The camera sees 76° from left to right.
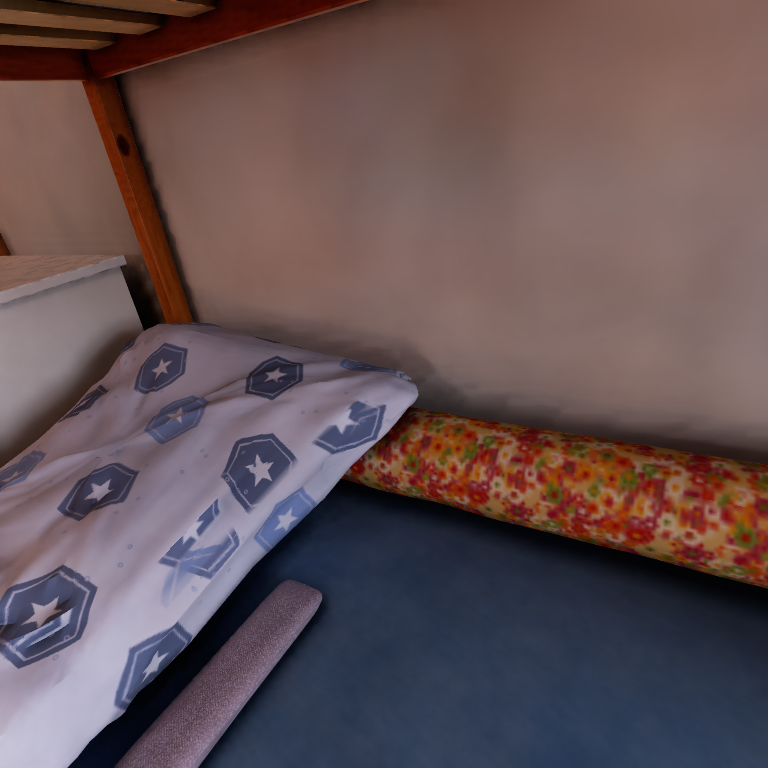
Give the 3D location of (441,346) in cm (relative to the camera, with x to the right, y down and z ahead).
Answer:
(11.7, -7.6, 100.2)

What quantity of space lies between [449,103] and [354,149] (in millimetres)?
195

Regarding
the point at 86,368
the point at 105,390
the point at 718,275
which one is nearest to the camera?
the point at 718,275

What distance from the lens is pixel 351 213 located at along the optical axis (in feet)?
3.151

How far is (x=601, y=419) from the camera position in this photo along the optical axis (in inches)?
35.73

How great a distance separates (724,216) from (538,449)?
417mm

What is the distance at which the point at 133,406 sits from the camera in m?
0.930

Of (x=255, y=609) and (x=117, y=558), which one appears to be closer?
(x=117, y=558)

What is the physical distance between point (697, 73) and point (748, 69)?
5.4 cm

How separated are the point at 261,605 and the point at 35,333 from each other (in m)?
0.841

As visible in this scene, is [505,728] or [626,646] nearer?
[505,728]

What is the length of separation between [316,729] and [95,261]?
3.765 feet

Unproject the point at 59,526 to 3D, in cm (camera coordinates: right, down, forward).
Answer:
(-45.8, 20.1, 69.7)

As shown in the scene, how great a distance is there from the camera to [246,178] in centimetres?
104.3

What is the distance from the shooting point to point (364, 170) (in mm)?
906

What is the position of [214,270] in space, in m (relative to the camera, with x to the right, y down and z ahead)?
(-0.418, -0.280, 1.219)

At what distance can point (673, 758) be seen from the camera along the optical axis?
533 millimetres

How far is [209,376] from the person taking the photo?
93.6 centimetres

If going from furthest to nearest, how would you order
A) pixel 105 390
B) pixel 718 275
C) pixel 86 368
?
pixel 86 368 > pixel 105 390 > pixel 718 275

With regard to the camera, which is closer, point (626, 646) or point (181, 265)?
point (626, 646)

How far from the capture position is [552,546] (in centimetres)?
80.9

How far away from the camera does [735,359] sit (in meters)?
0.756

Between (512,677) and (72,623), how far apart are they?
54.3 centimetres
